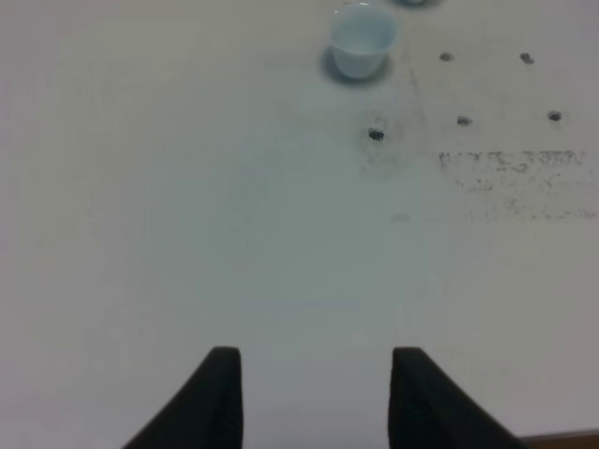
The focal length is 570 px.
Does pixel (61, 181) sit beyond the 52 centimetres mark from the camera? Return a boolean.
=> false
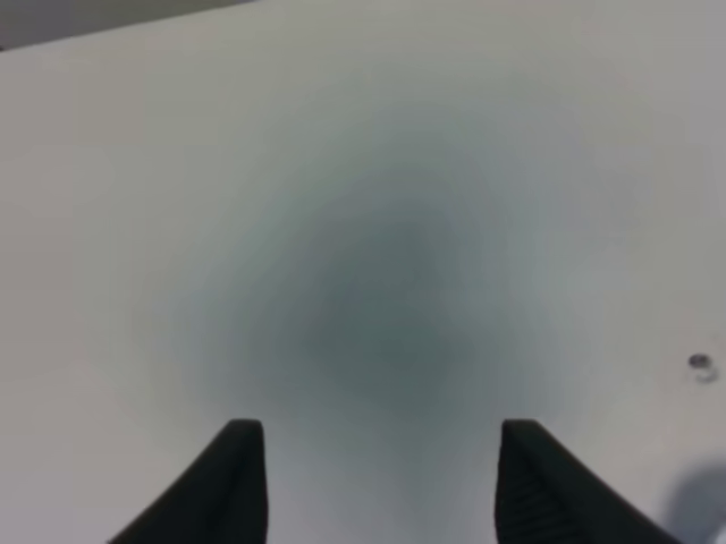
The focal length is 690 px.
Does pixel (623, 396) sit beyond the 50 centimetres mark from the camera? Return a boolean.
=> false
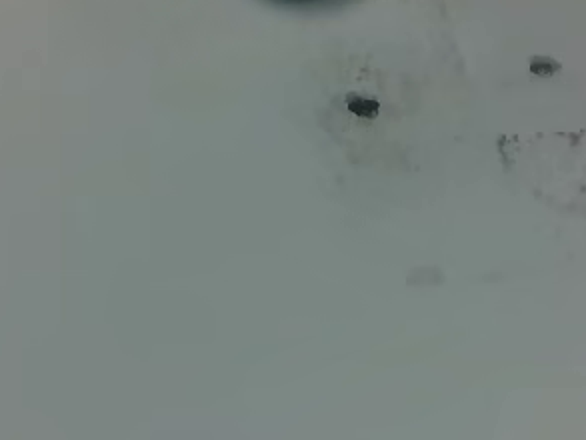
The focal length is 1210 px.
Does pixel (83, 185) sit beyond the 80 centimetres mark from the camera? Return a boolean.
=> false
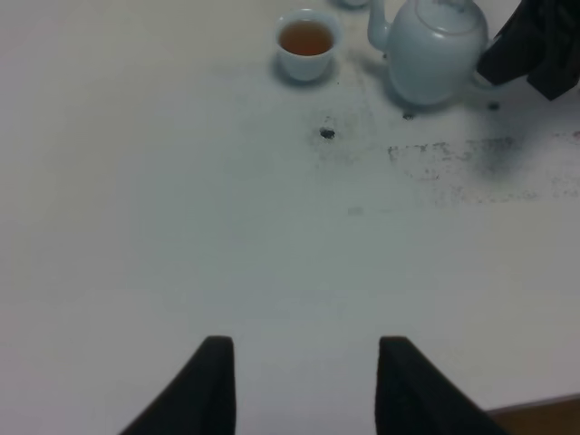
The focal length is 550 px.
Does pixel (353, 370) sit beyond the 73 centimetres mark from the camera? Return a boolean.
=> false
